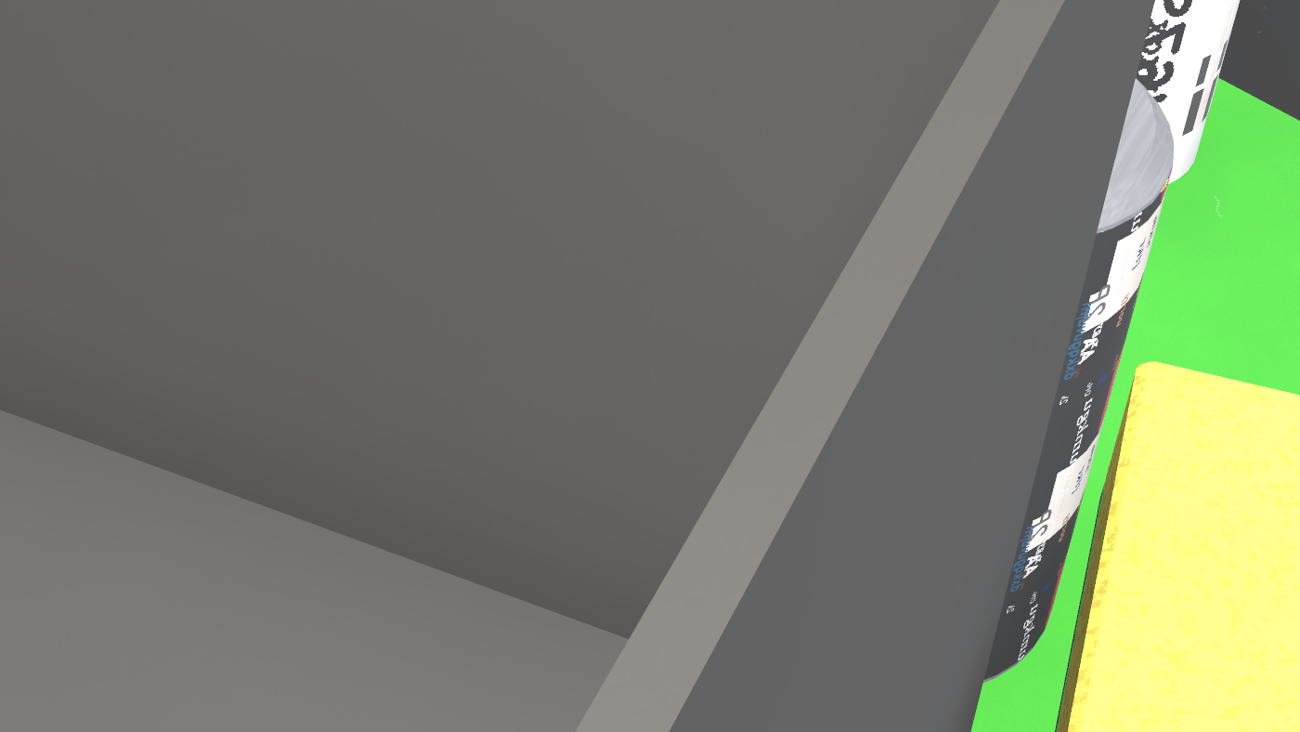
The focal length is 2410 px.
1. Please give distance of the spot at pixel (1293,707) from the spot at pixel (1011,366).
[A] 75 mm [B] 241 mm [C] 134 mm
[C]
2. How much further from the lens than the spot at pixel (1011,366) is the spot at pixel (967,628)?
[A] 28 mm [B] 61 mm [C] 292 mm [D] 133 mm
[B]
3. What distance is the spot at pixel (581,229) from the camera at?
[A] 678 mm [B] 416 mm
[B]
